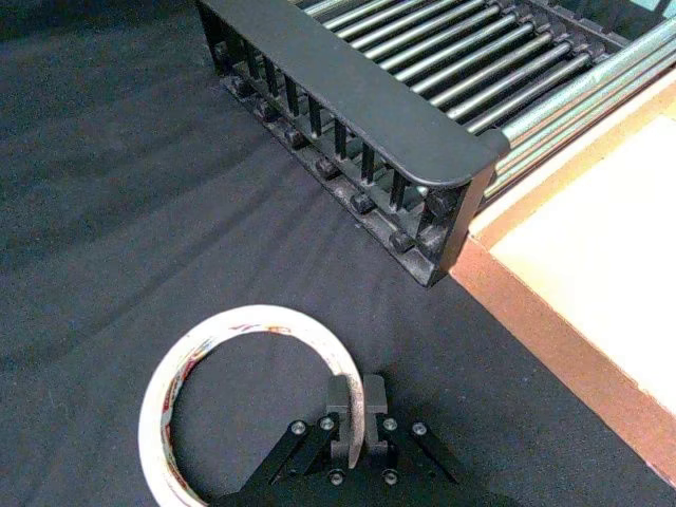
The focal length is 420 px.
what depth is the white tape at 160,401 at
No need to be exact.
17 centimeters
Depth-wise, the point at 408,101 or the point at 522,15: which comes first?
the point at 408,101
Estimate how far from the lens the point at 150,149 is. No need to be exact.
27 centimeters
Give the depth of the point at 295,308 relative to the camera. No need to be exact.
21 centimeters
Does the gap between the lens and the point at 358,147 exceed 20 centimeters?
yes
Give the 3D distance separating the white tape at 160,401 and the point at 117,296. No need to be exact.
7 centimeters
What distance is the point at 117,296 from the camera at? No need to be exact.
21 centimeters
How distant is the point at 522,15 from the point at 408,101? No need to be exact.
23 centimeters
